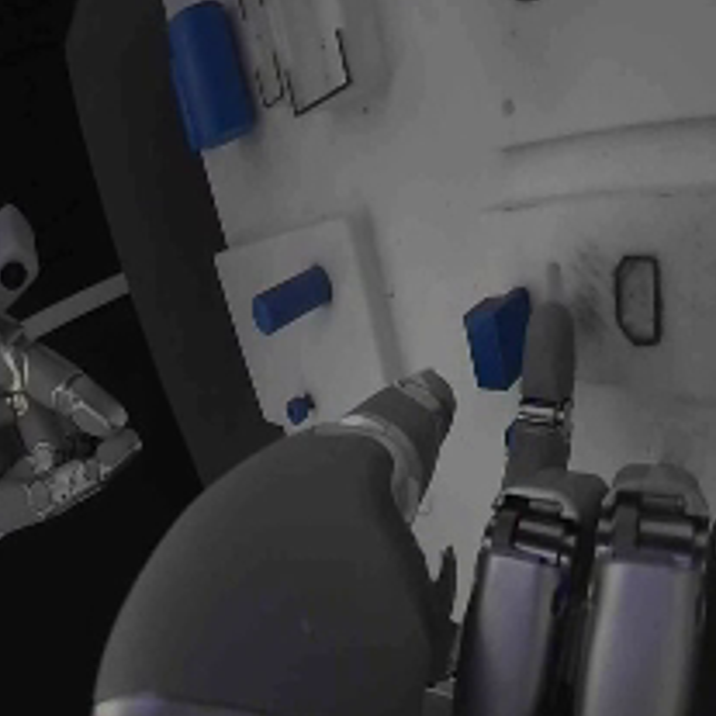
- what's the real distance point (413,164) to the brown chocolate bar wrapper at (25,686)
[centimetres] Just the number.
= Not in the image
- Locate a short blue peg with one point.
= (503,330)
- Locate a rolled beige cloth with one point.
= Rolled beige cloth not found
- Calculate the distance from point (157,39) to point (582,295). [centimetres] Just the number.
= 32.2
